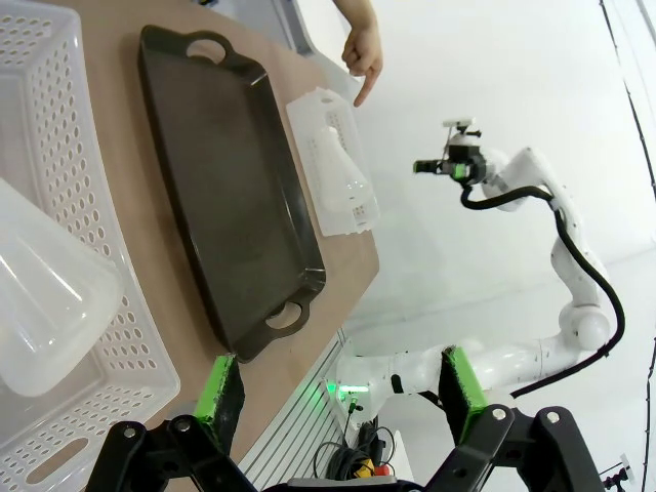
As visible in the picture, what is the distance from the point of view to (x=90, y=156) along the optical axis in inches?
8.00

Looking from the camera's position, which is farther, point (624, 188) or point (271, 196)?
point (624, 188)

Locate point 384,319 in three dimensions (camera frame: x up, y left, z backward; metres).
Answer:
(-0.362, -0.301, -1.920)

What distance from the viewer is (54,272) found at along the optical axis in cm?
15.8

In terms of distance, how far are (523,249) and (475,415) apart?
5.695ft

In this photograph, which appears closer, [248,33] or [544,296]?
[248,33]

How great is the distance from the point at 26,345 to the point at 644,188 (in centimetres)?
201.0

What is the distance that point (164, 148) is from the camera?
0.342 m

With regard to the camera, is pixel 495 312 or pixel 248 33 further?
pixel 495 312

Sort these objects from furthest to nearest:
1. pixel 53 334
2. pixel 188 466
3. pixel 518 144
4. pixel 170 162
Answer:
pixel 518 144, pixel 170 162, pixel 53 334, pixel 188 466

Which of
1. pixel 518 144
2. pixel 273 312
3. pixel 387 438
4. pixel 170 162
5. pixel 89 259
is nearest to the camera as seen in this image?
pixel 89 259

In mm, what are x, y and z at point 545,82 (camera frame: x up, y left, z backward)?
(727, -943, -1298)

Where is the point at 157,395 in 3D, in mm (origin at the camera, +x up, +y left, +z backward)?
(-97, 114, -218)

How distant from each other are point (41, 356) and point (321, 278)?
487 millimetres

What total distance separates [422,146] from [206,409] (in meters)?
1.622

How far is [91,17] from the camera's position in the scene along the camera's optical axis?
275mm

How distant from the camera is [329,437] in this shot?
35.23 inches

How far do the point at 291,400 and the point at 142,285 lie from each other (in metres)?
0.559

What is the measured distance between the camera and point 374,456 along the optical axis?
1036 mm

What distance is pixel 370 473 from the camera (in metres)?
0.919

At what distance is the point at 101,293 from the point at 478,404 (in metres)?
0.186

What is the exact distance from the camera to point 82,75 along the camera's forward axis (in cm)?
19.4

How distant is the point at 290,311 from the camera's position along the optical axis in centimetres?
53.0
